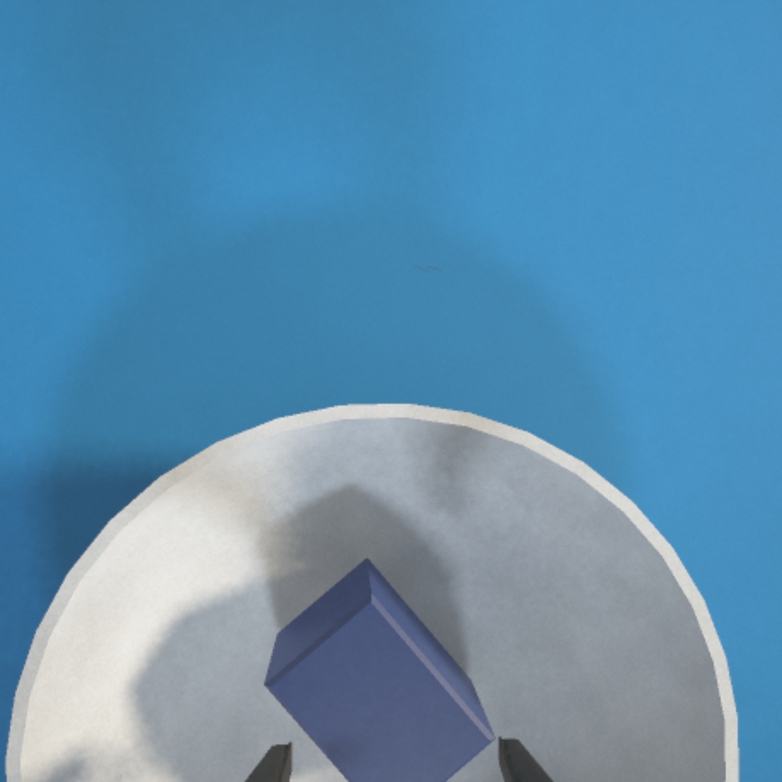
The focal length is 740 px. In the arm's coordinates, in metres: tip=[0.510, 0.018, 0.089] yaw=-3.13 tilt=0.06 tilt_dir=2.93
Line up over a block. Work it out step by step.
Block: pixel (377, 694)
Where the gripper would land: (391, 720)
Error right in the picture ≈ -0.004 m
Error up in the picture ≈ 0.006 m
Picture right, in the arm's axes = (cos(yaw), sin(yaw)) = (cos(-3.13), sin(-3.13)) = (-1.000, -0.012)
Picture up, in the arm's axes = (-sin(yaw), cos(yaw)) = (0.012, -1.000)
Move = error right × picture right + error up × picture up = -0.004 × (-1.000, -0.012) + 0.006 × (0.012, -1.000) = (0.004, -0.006) m
Goal = tip + move = (0.510, 0.018) + (0.004, -0.006) = (0.514, 0.012) m
Distance to move = √(0.004² + (-0.006)²) = 0.007 m
Lined up before moving (within 0.02 m)? 0.007 < 0.02, so yes
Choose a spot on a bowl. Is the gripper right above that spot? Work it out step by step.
Bowl: pixel (472, 566)
Where the gripper would land: (391, 720)
Error right in the picture ≈ 0.025 m
Error up in the picture ≈ 0.026 m
Picture right, in the arm's axes = (cos(yaw), sin(yaw)) = (cos(-3.13), sin(-3.13)) = (-1.000, -0.012)
Picture up, in the arm's axes = (-sin(yaw), cos(yaw)) = (0.012, -1.000)
Move = error right × picture right + error up × picture up = 0.025 × (-1.000, -0.012) + 0.026 × (0.012, -1.000) = (-0.025, -0.026) m
Goal = tip + move = (0.510, 0.018) + (-0.025, -0.026) = (0.485, -0.008) m
Distance to move = √((-0.025)² + (-0.026)²) = 0.036 m
Lined up (within 0.02 m)? 0.036 ≥ 0.02, so no
